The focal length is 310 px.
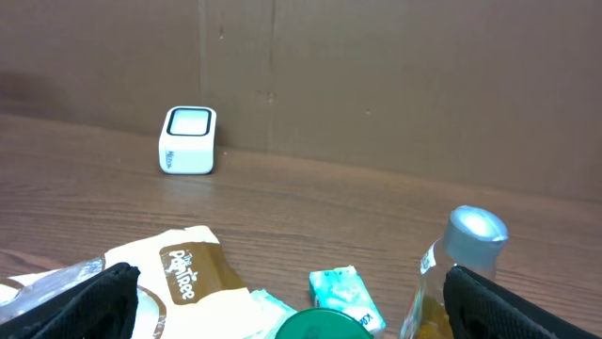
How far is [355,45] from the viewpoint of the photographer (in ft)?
1.760

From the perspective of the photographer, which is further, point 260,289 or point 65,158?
point 65,158

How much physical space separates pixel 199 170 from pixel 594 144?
27.15 inches

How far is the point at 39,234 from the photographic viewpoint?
1.192 ft

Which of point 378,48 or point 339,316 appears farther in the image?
point 378,48

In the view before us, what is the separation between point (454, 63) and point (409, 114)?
11.0 cm

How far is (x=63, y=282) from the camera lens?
0.843 ft

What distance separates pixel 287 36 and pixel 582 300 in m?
0.558

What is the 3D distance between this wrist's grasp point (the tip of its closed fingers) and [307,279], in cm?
25.9

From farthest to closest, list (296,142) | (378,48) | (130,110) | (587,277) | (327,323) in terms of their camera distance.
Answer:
(130,110) → (296,142) → (378,48) → (587,277) → (327,323)

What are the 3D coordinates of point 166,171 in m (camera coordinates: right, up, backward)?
(-0.225, -0.006, -0.521)

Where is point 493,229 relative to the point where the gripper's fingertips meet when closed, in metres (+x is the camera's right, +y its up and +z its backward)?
(0.110, 0.000, -0.076)

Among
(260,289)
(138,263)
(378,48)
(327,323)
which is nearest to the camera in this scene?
(327,323)

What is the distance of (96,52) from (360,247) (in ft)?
2.167

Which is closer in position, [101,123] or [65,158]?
[65,158]

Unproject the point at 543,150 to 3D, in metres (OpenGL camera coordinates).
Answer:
(0.443, 0.032, -0.547)

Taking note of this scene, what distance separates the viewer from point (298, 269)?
1.144 feet

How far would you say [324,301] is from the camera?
0.284 metres

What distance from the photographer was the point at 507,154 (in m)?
0.561

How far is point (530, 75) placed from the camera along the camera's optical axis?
1.655 feet

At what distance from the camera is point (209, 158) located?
0.523 metres

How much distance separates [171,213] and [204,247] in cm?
14.0

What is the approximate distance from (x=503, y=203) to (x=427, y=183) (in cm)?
12.9

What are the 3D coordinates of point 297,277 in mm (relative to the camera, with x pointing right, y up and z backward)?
(-1, -121, -338)

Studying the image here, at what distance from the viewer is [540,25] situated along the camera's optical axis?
475 mm

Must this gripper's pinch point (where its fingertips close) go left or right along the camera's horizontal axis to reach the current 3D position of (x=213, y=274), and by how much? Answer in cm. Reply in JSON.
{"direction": "left", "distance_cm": 7.9}

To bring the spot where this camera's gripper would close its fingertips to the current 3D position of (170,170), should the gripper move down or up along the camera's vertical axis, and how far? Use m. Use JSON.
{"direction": "up", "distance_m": 0.030}
